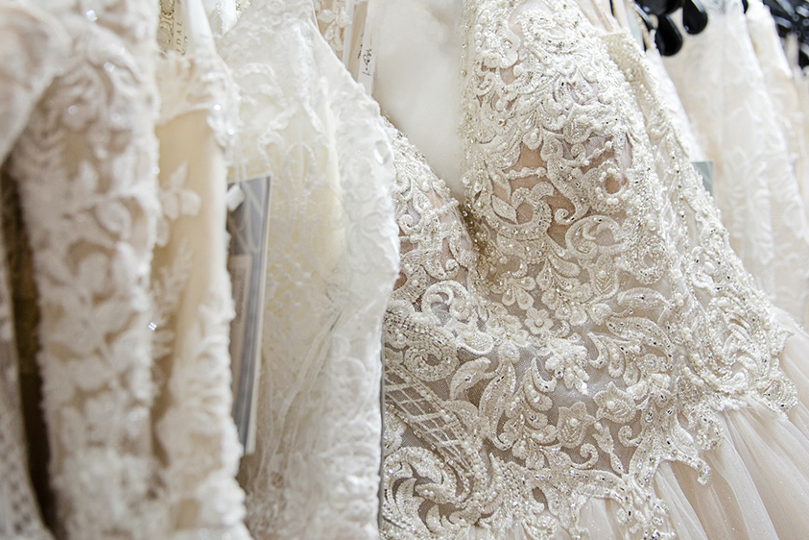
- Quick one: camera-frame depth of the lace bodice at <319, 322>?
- 66.1 cm
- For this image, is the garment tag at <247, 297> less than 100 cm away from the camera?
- yes
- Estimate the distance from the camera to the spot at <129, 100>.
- 51.0 cm
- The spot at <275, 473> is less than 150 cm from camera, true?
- yes
